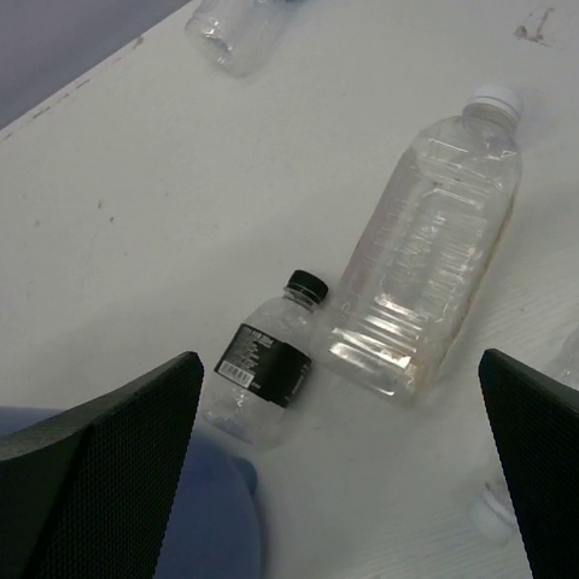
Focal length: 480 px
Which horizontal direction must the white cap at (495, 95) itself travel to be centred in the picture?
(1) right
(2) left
(2) left
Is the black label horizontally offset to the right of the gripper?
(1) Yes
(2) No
(2) No
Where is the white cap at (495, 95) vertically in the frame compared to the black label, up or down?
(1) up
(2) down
(1) up
